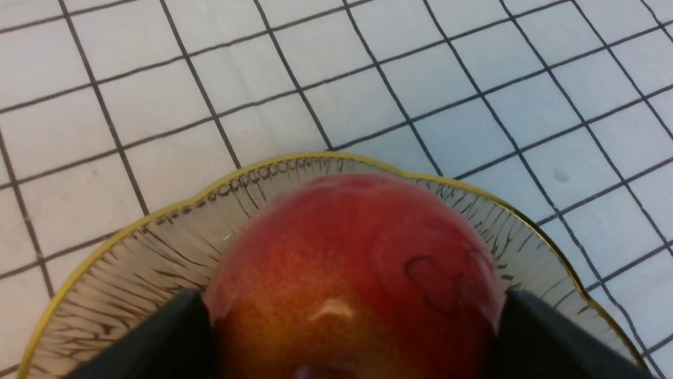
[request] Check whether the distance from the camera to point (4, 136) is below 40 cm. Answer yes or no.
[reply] yes
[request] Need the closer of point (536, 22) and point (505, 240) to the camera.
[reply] point (505, 240)
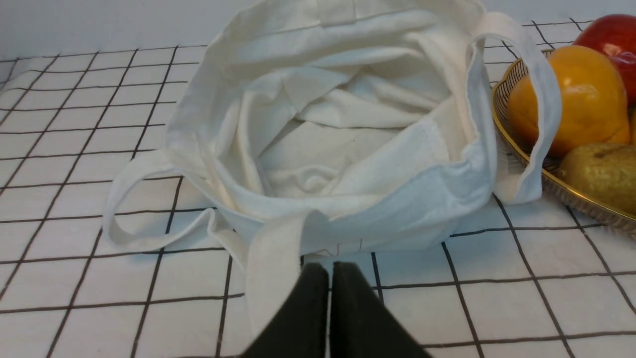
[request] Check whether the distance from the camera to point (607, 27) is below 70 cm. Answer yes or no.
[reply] yes
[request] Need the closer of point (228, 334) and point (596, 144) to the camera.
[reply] point (228, 334)
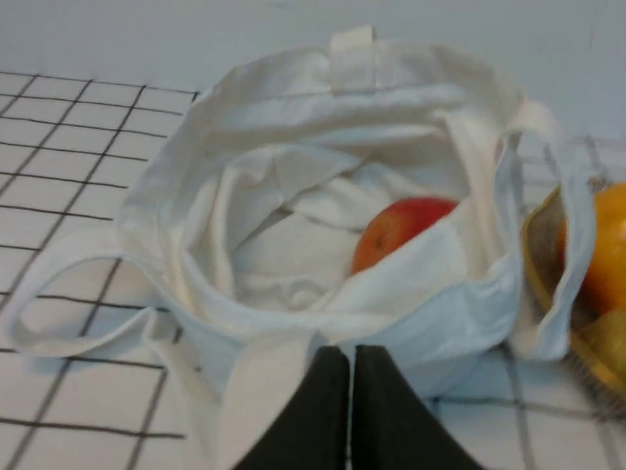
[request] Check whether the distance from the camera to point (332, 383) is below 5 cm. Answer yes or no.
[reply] no
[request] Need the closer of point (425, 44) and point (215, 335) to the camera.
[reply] point (215, 335)
